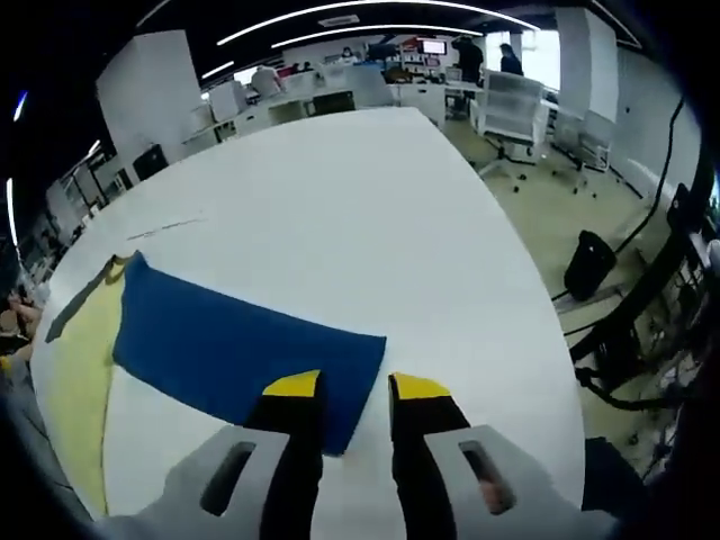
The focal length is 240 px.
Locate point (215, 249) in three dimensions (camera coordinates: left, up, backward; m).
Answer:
(0.178, 0.027, -0.263)

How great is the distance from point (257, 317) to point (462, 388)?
16.4cm

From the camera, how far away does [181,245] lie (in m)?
0.289

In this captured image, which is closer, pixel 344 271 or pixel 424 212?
pixel 344 271

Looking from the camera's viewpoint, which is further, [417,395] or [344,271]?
[344,271]

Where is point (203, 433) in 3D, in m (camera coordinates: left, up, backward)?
(0.115, -0.122, -0.118)

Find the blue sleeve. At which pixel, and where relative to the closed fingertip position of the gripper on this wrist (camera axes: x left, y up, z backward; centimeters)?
(241,349), offset (10.2, -0.7, -3.7)

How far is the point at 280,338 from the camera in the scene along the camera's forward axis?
0.552 feet

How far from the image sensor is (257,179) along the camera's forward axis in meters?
0.389

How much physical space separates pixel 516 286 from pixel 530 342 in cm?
5.2

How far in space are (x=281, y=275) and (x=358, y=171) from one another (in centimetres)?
21.0

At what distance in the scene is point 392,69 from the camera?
4.891 feet

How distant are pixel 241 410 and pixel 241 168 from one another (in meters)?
0.501

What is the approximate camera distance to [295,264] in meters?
0.222

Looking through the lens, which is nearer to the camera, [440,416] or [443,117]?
[440,416]

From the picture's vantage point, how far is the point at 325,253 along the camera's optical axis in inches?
8.91

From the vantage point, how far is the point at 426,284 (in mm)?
186

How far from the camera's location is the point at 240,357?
16.0cm
